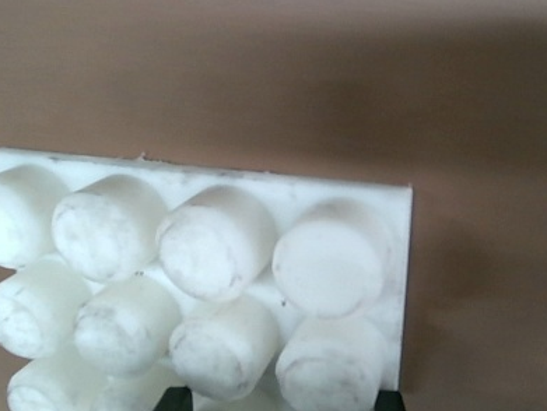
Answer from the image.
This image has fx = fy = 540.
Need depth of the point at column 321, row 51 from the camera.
About 13.1 centimetres
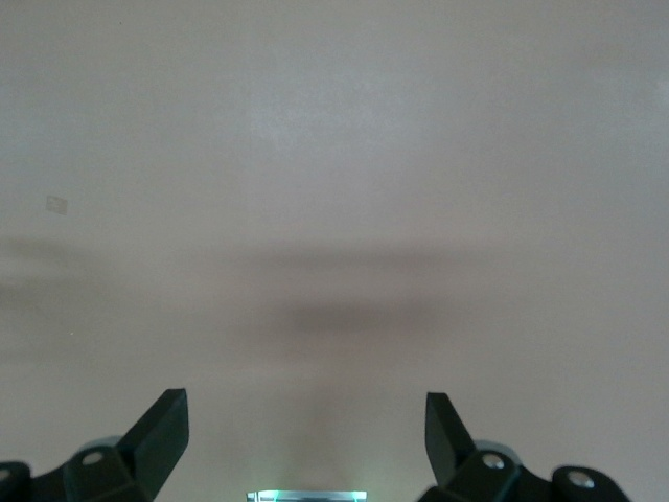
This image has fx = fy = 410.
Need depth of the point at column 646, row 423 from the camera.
About 63.6 centimetres
